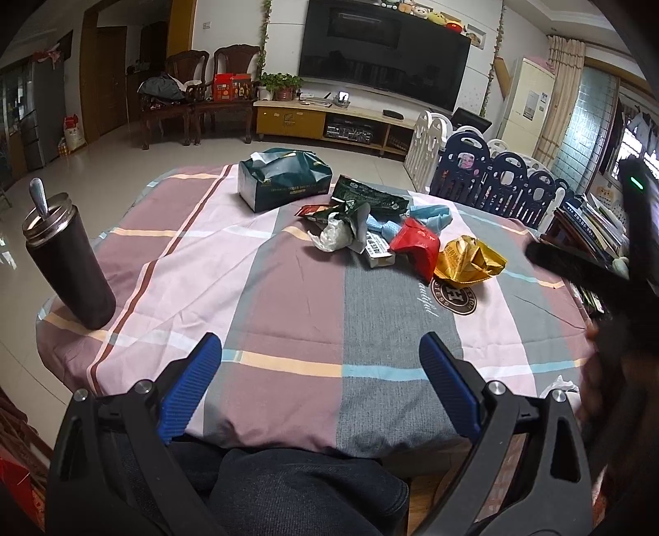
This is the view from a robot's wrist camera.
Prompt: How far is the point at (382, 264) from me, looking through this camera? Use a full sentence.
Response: The point at (382, 264) is at a depth of 35.8 cm.

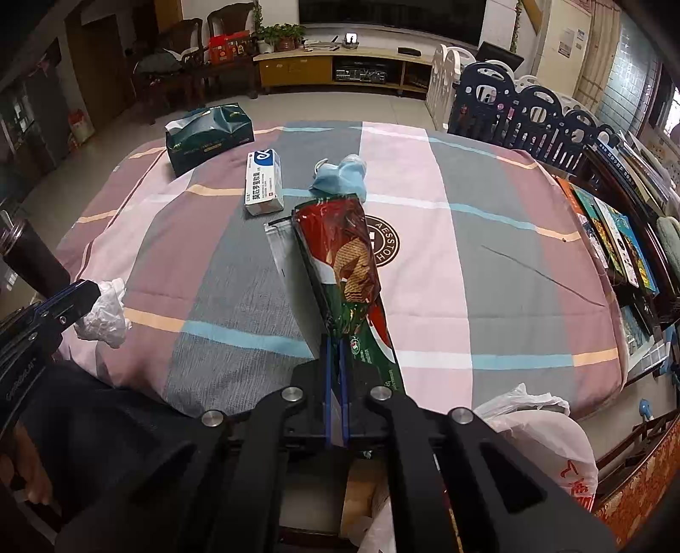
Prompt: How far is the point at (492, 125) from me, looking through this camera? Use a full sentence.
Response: The point at (492, 125) is at a depth of 116.0 cm.

